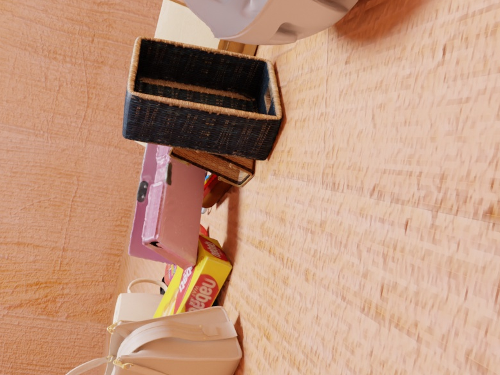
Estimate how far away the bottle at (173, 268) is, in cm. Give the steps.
Edge pixels: (205, 227), (161, 281)
Actual span: about 12.2 cm
Span in pixels = sqrt((205 - 161)^2 + (281 - 227)^2) = 70 px
Focal length: about 590 px
Depth = focal length * actual span / span in pixels = 590 * 12.2 / 70 = 102.8 cm
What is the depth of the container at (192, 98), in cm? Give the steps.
Edge pixels: (126, 88), (283, 115)
Actual span: about 20.3 cm
Span in pixels = sqrt((283 - 126)^2 + (115 - 88)^2) = 159 px
Depth = focal length * actual span / span in pixels = 590 * 20.3 / 159 = 75.3 cm
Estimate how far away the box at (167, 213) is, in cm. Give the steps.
Edge pixels: (169, 146), (152, 260)
Actual span: about 16.9 cm
Span in pixels = sqrt((169 - 152)^2 + (260 - 146)^2) = 115 px
Depth = focal length * actual span / span in pixels = 590 * 16.9 / 115 = 86.7 cm
